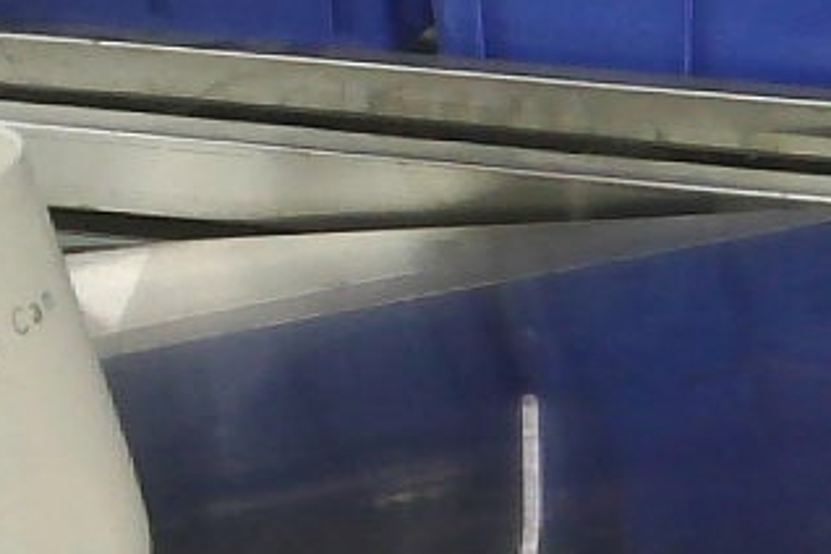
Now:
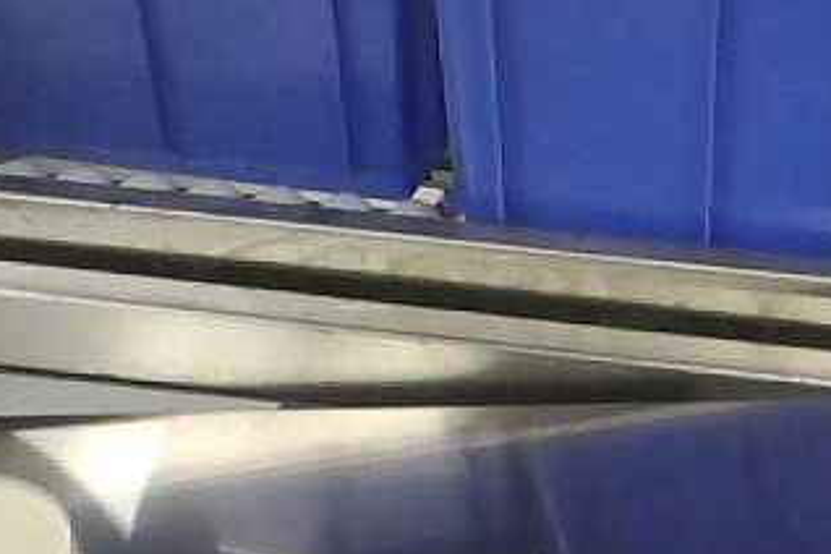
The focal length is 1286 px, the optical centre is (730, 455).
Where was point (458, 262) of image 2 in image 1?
[438, 94]
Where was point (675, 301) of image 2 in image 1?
[656, 131]
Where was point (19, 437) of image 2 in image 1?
hidden
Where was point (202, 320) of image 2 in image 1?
[184, 146]
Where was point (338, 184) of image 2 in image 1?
[322, 40]
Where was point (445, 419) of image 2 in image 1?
[425, 238]
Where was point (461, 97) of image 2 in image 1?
out of view
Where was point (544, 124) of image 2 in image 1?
out of view
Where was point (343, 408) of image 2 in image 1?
[324, 234]
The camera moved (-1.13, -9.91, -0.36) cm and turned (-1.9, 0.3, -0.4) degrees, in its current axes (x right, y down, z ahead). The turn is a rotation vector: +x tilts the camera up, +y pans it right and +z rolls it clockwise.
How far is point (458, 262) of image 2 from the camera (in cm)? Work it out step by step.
In image 1: (438, 94)
Lens distortion: small
With the camera's turn undone = (438, 94) rotated by (1.9, -0.3, 0.4) degrees = (431, 45)
Parallax in y = 45 - 262 = -217 px
Pixels from centre = 45 - 455 = -410 px
Depth = (focal length * move down - pixels from centre * move ahead) / parallax = (1286 * (-9.91) - (-410) * (-0.36)) / (-217) = (-12744.26 - 147.6) / (-217) = -12891.86 / (-217) = 59.4 cm
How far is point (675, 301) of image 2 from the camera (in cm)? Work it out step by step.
In image 1: (656, 131)
Lens distortion: small
With the camera's turn undone = (656, 131) rotated by (1.9, -0.3, 0.4) degrees = (651, 85)
Parallax in y = 85 - 301 = -216 px
Pixels from centre = 85 - 455 = -370 px
Depth = (focal length * move down - pixels from centre * move ahead) / parallax = (1286 * (-9.91) - (-370) * (-0.36)) / (-216) = (-12744.26 - 133.2) / (-216) = -12877.46 / (-216) = 59.6 cm
